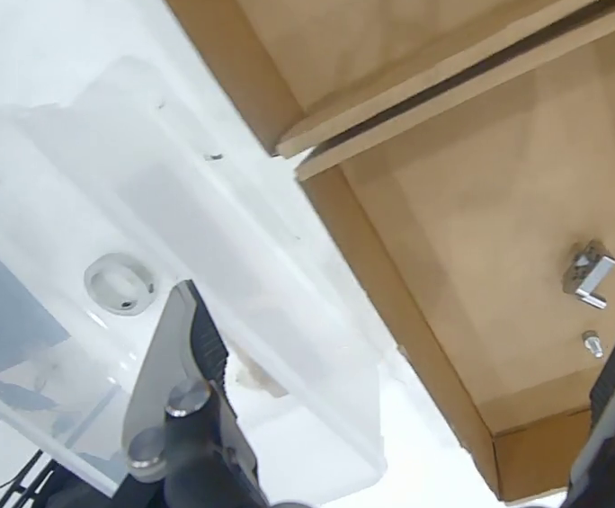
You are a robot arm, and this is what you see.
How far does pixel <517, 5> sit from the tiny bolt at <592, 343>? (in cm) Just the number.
27.5
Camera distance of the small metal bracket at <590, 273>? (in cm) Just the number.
25.7
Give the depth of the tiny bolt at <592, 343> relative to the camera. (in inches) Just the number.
11.7
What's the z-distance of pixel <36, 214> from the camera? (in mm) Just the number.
369
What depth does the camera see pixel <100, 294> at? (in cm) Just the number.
39.7
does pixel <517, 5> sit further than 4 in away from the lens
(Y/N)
Y
